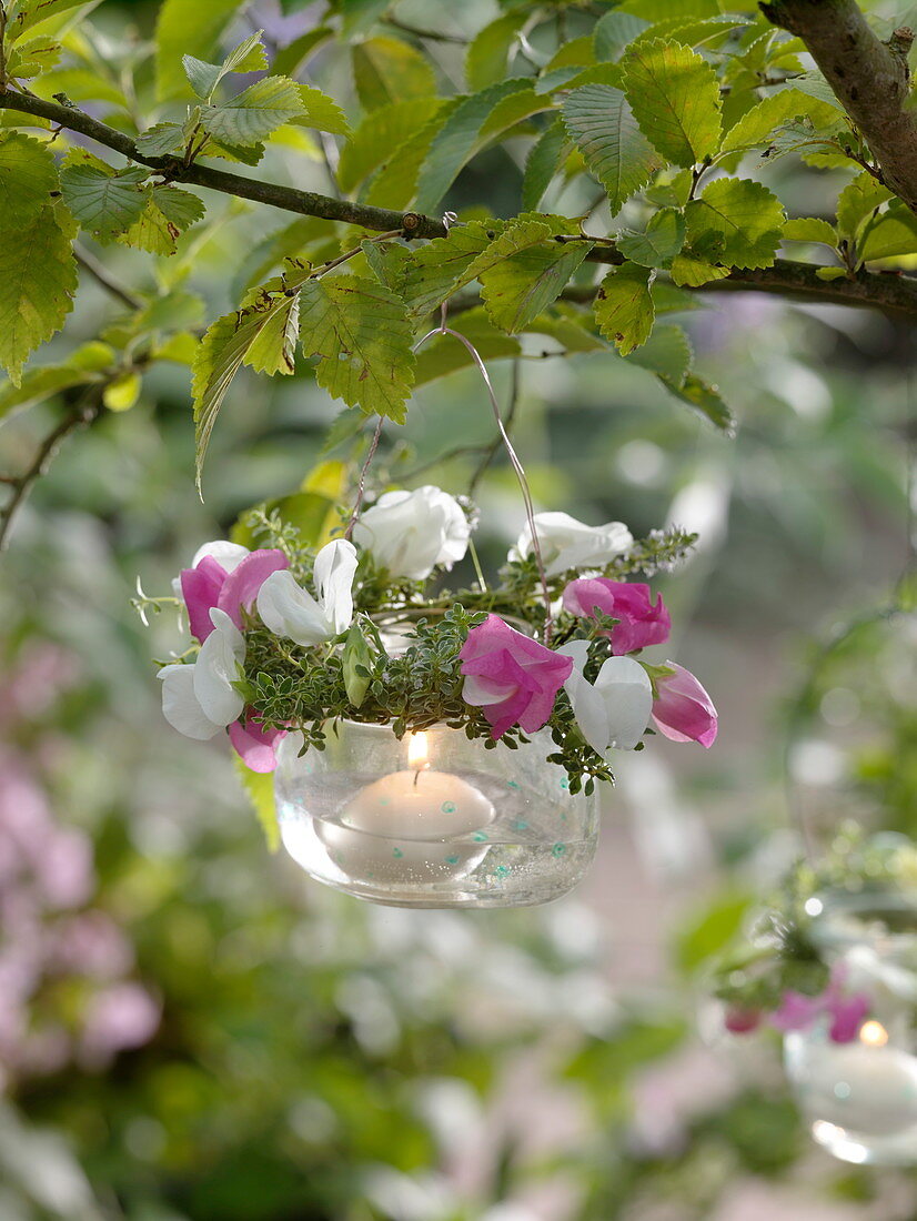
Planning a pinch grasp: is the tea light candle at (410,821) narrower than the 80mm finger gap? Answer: yes
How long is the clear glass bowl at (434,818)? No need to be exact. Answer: It's about 90mm long.
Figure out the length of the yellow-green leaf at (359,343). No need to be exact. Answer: Probably 42mm.
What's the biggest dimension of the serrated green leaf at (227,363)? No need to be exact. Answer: Approximately 52mm.
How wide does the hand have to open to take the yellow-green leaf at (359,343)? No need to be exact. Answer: The yellow-green leaf at (359,343): about 27mm.
